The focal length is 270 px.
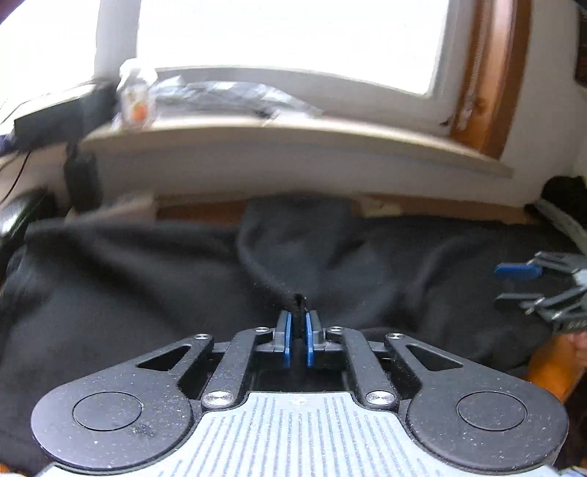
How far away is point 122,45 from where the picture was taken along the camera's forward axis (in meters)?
0.262

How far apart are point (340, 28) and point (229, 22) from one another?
20.2 centimetres

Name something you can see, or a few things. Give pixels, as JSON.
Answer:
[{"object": "black garment", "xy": [146, 286]}]

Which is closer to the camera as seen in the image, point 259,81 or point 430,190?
point 259,81

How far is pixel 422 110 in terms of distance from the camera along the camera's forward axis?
491mm

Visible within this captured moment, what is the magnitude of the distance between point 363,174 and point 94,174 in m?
0.408

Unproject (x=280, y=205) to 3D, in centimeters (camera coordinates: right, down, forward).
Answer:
(-3.4, -4.8, 36.2)

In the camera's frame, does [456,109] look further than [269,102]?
Yes

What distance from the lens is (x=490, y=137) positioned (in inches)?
17.31

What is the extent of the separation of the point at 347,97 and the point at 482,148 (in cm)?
30.0

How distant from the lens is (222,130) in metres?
0.301

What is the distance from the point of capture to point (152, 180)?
0.349m

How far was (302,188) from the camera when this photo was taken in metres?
0.433

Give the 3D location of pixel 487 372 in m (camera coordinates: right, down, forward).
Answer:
(0.051, 0.037, 0.057)

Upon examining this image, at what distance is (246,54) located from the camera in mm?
383

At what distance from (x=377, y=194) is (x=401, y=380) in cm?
43.2

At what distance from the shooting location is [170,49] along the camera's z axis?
34.1cm

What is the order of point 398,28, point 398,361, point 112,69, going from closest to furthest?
point 398,361 < point 112,69 < point 398,28
